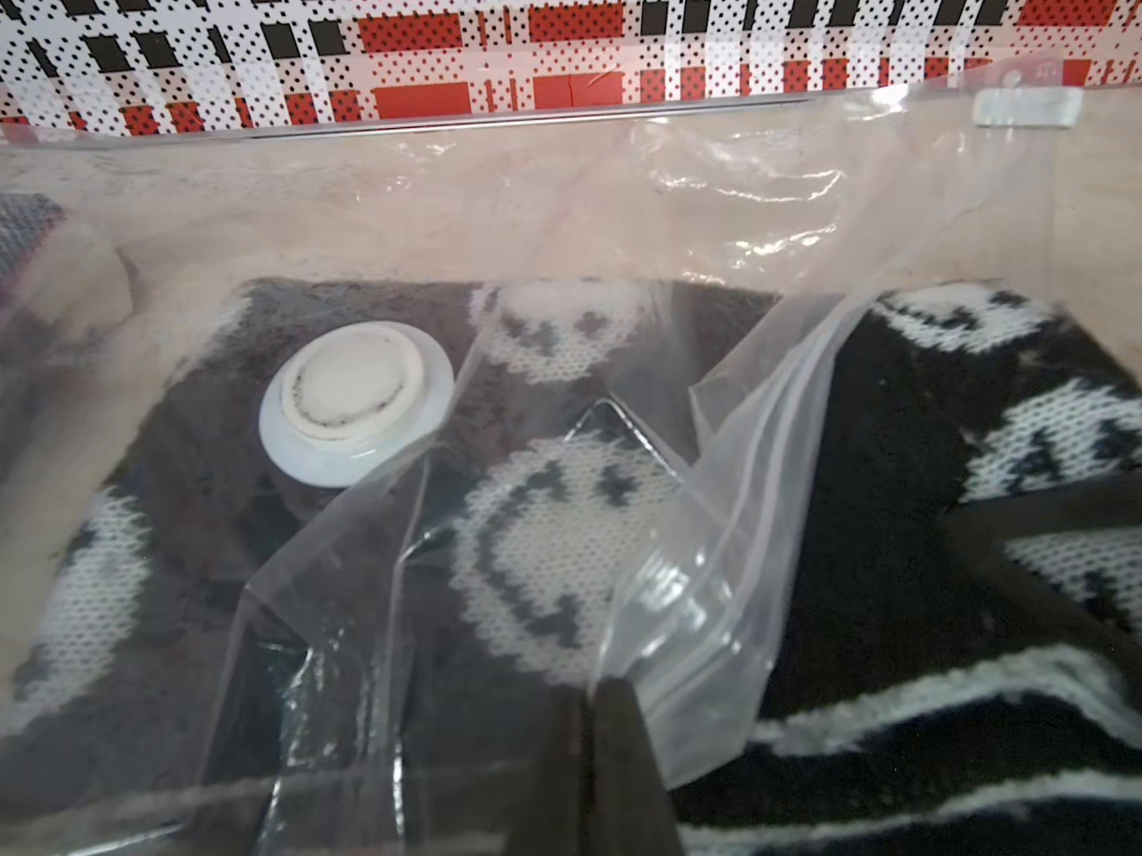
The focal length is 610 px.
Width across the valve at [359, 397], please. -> roughly 7.9 cm
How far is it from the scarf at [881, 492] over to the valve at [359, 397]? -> roughly 18.6 cm
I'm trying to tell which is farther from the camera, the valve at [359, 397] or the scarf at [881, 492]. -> the valve
